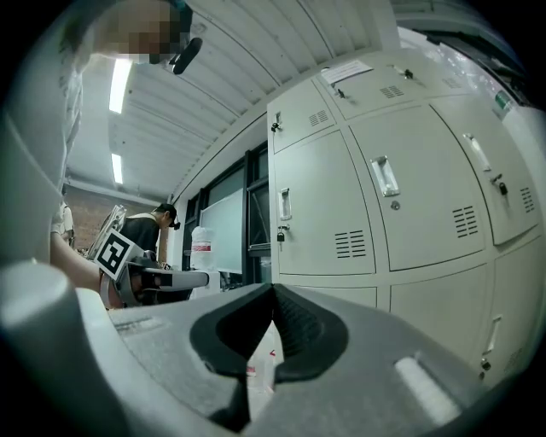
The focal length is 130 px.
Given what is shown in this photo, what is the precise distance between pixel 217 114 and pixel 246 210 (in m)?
1.516

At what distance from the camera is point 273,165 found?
19.36 inches

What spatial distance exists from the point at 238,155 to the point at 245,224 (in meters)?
1.274

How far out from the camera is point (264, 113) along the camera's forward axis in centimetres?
139.5

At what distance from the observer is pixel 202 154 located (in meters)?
2.228

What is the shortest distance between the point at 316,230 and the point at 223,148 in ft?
7.141

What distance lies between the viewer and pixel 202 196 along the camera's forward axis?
2889 mm

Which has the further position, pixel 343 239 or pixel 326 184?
pixel 326 184

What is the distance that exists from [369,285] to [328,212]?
20.5 centimetres

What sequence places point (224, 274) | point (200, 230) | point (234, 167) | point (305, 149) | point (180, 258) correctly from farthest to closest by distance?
point (180, 258), point (234, 167), point (224, 274), point (200, 230), point (305, 149)

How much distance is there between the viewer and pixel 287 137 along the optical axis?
474mm

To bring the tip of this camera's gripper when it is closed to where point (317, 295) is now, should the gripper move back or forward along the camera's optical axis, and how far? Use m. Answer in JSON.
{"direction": "back", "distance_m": 0.021}

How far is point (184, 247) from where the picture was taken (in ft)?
10.196

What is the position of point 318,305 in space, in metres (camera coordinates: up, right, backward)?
(-0.054, 0.028, -0.070)

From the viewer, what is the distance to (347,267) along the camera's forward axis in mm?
273

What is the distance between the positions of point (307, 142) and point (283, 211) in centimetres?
26.2

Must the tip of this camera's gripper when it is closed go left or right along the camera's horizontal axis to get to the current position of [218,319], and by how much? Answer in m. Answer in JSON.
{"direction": "left", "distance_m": 0.020}

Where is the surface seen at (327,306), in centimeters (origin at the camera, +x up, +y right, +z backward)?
(-5.3, 3.2, -6.6)

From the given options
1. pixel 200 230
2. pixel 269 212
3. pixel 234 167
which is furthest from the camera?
pixel 234 167

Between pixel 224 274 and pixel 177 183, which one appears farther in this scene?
pixel 177 183

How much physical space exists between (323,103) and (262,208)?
1396mm

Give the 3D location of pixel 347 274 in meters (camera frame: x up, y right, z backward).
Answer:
(-0.133, 0.175, -0.269)

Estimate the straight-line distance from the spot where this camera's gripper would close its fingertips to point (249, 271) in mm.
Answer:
1515

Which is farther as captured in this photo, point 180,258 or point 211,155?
point 180,258

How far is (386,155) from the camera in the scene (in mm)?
249

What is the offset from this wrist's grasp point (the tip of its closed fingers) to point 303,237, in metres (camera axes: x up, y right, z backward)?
(-0.001, 0.090, -0.253)

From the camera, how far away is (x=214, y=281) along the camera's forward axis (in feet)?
3.997
